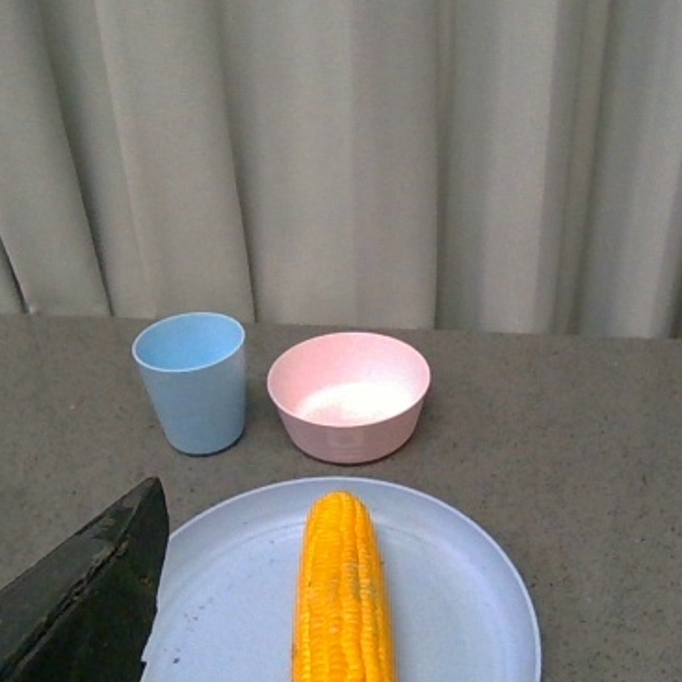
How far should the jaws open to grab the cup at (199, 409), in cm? 6.8 cm.
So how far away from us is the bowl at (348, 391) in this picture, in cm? 60.5 cm.
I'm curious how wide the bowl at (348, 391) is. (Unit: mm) 113 mm.
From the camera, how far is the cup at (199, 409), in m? 0.518 m.
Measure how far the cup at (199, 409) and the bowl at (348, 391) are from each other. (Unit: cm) 13.1 cm.
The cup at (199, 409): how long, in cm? 10.4 cm.
